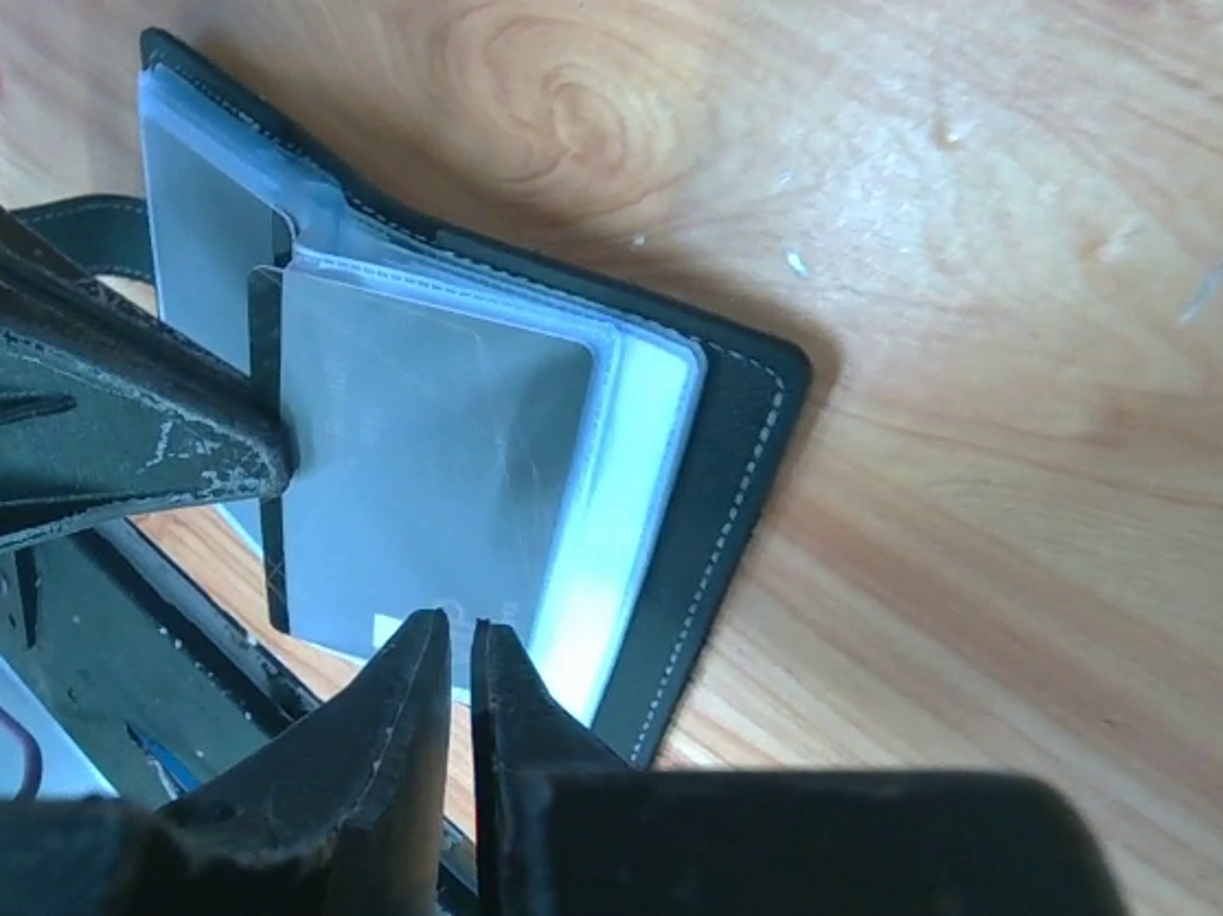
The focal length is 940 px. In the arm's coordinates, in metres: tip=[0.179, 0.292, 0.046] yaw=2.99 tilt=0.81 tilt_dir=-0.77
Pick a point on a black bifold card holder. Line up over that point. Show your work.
Black bifold card holder: at (542, 421)
Spot straight below the gripper: (540, 585)
Error right in the picture ≈ 0.003 m
Error up in the picture ≈ 0.032 m
Picture right, in the arm's axes = (cos(yaw), sin(yaw)) = (cos(2.99), sin(2.99)) = (-0.989, 0.151)
Picture up, in the arm's axes = (-sin(yaw), cos(yaw)) = (-0.151, -0.989)
Move = error right · picture right + error up · picture up = 0.003 · (-0.989, 0.151) + 0.032 · (-0.151, -0.989) = (-0.008, -0.031) m
Target = tip + move = (0.179, 0.292) + (-0.008, -0.031) = (0.171, 0.261) m
Length of the move = √((-0.008)² + (-0.031)²) = 0.032 m
Lined up to begin with (within 0.02 m)? 0.032 ≥ 0.02, so no
